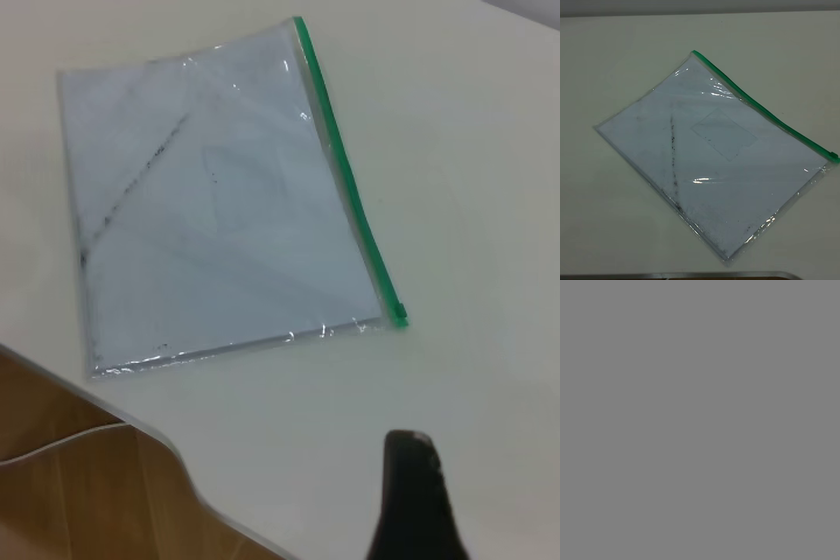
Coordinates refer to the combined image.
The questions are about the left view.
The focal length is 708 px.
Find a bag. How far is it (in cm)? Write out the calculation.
Position in the image: (210, 210)
Edges: (73, 216), (352, 172)
Size in the image = sqrt((352 - 73)^2 + (216 - 172)^2) = 282 px
True size: about 23.8 cm
Distance = focal length * true size / size in the image = 708 * 23.8 / 282 = 59.8 cm
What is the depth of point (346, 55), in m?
0.703
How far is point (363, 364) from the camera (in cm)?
52.4
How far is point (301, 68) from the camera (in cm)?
68.9
